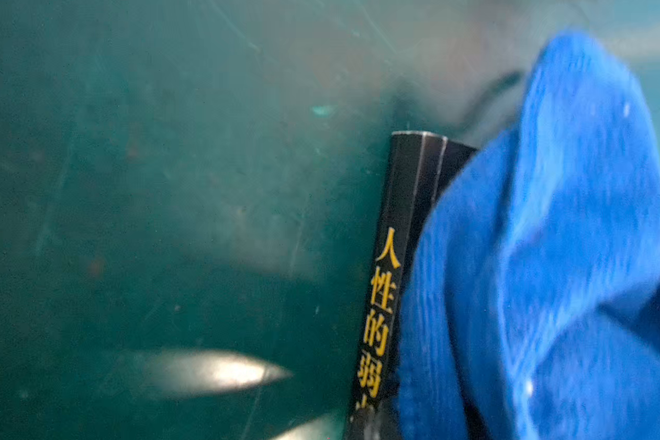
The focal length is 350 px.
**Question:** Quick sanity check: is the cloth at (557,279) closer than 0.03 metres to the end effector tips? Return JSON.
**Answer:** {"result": false}

